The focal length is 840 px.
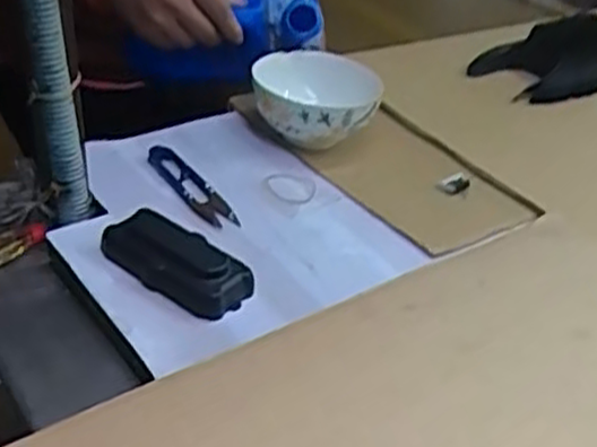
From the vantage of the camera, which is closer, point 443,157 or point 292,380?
point 292,380

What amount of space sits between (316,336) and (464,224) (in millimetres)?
307

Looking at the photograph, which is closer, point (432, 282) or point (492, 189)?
point (432, 282)

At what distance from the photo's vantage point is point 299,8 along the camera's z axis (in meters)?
0.773

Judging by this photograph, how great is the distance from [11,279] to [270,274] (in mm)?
191

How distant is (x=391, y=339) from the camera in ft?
1.373

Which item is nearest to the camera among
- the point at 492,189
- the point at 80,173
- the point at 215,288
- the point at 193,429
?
the point at 193,429

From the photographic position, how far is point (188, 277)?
556 millimetres

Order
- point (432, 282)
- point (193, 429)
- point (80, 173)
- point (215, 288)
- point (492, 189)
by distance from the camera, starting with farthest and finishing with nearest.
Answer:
point (492, 189)
point (80, 173)
point (215, 288)
point (432, 282)
point (193, 429)

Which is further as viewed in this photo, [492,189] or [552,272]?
[492,189]

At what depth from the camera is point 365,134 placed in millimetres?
746

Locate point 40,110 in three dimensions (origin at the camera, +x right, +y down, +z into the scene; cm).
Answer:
(-17.7, -7.8, 57.9)

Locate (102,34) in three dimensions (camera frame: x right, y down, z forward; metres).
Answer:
(-0.192, -0.185, 0.824)

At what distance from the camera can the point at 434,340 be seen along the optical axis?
42.1 centimetres

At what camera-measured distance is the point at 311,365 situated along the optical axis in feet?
1.301

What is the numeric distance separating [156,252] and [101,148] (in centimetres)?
18.0

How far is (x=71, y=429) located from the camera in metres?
0.353

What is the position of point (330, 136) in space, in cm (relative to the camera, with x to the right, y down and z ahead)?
(2.8, -7.5, 71.5)

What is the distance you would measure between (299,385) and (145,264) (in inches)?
8.63

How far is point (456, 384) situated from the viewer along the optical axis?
39.9cm

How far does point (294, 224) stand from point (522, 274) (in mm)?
225

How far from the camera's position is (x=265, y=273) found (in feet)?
1.929
